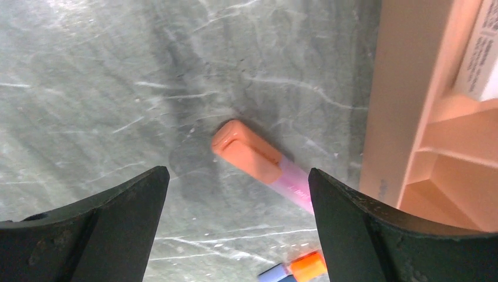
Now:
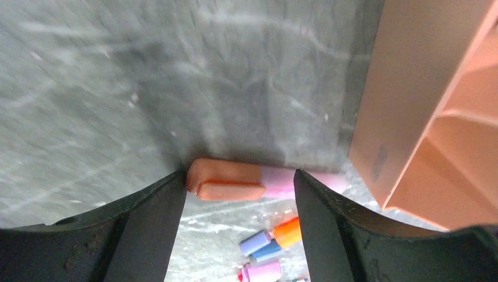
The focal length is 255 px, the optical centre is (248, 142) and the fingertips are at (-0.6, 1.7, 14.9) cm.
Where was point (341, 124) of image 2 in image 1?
[349, 161]
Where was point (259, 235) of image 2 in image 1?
[277, 268]
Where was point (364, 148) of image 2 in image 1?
[370, 182]
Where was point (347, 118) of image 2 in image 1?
[354, 157]
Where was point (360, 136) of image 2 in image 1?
[365, 171]
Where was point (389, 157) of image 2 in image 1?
[388, 188]
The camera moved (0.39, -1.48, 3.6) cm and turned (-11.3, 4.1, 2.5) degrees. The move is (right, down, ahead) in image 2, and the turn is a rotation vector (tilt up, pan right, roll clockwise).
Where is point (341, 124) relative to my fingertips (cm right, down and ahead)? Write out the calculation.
In image 1: (349, 161)
Lens distortion: small
Corrected for the turn = (349, 161) rotated by (11.3, -4.1, -2.5) degrees = (329, 107)
Parallax in y = 107 - 124 = -17 px
Pixels from centre = 107 - 142 = -35 px
Depth = (focal length * move down - pixels from centre * move ahead) / parallax = (255 * (-1.48) - (-35) * 3.6) / (-17) = (-377.4 - (-126)) / (-17) = -251.4 / (-17) = 14.8 cm
Right of the camera = (x - centre x) * depth / focal length = (341 - 248) * 14.8 / 255 = 5.4 cm
Down from the camera = (y - centre y) * depth / focal length = (124 - 142) * 14.8 / 255 = -1.0 cm
From the fingertips = (right, down, depth) - fingertips = (5.4, -1.0, 14.8) - (-0.6, 1.7, 14.9) = (6.0, -2.7, -0.1) cm
Between the fingers? no
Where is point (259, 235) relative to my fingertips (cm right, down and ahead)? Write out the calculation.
In image 1: (277, 268)
Lens distortion: small
Corrected for the turn = (277, 268) rotated by (11.3, -4.1, -2.5) degrees = (261, 209)
Parallax in y = 209 - 235 = -26 px
Pixels from centre = 209 - 142 = 67 px
Depth = (focal length * move down - pixels from centre * move ahead) / parallax = (255 * (-1.48) - 67 * 3.6) / (-26) = (-377.4 - 241.2) / (-26) = -618.6 / (-26) = 23.8 cm
Right of the camera = (x - centre x) * depth / focal length = (259 - 248) * 23.8 / 255 = 1.0 cm
Down from the camera = (y - centre y) * depth / focal length = (235 - 142) * 23.8 / 255 = 8.7 cm
From the fingertips = (right, down, depth) - fingertips = (1.0, 8.7, 23.8) - (-0.6, 1.7, 14.9) = (1.6, 7.0, 8.9) cm
Between the fingers? no
